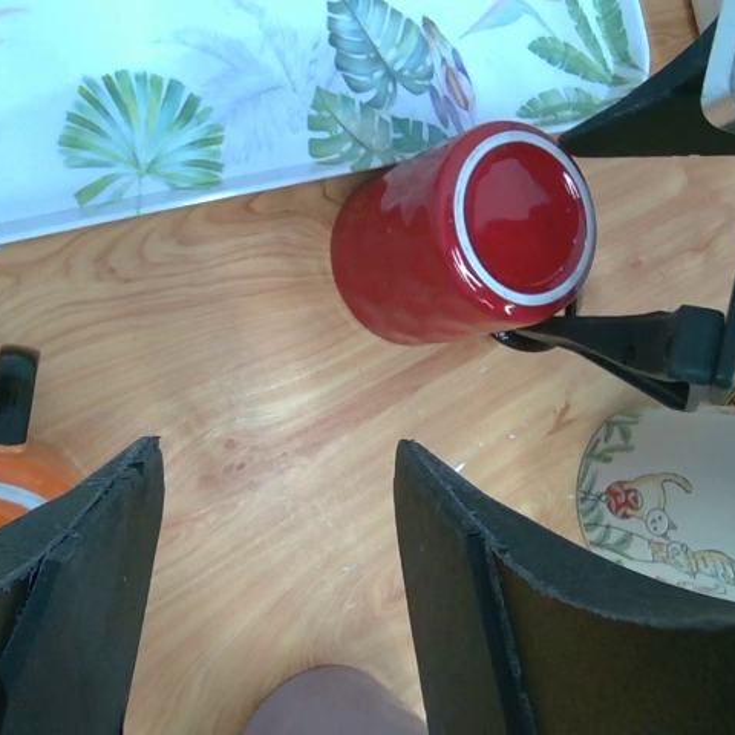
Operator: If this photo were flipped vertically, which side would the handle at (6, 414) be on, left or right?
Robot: Left
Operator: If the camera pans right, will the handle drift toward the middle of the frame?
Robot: No
